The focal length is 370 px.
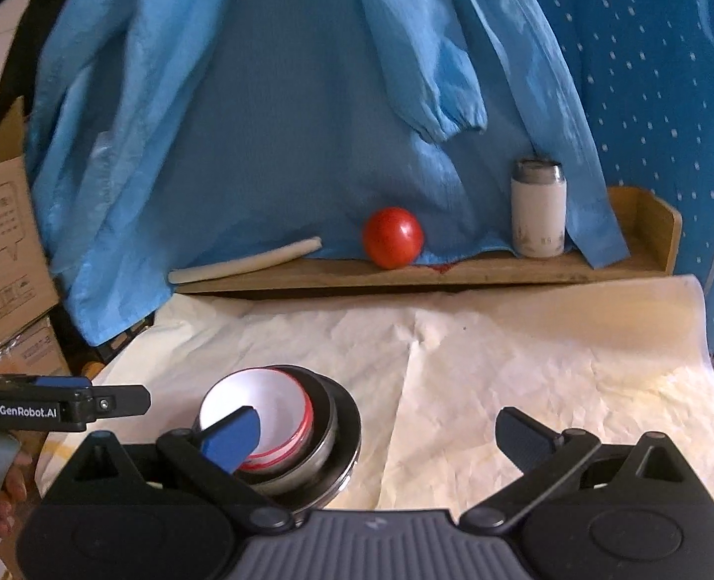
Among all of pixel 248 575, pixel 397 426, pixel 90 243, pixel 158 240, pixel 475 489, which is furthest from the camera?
pixel 158 240

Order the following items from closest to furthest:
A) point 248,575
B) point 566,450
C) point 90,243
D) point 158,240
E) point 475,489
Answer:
point 248,575 → point 566,450 → point 475,489 → point 90,243 → point 158,240

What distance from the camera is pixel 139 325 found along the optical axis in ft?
1.683

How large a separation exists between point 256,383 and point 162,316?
32.0cm

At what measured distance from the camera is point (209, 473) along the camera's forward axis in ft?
0.220

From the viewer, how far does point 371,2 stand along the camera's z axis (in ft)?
0.887

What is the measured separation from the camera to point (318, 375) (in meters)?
0.326

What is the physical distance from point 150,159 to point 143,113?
0.088 metres

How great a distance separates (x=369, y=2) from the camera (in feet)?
0.889

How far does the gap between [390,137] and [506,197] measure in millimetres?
171

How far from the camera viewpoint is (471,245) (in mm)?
452

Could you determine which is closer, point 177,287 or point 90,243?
point 90,243

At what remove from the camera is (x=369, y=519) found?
5.3 cm

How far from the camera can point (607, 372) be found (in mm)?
312

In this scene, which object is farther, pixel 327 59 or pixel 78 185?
pixel 327 59

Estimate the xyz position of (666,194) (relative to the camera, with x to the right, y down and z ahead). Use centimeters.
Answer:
(44.6, -15.3, 39.1)

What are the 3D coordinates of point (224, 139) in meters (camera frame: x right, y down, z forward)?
(-0.181, -0.207, 0.456)

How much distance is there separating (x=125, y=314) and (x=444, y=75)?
1.660 feet

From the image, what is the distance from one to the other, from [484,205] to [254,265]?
0.321m

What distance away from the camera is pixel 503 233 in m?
0.458

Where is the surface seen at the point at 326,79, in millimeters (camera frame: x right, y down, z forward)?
(-40, -262, 408)

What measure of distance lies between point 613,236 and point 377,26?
0.379 m
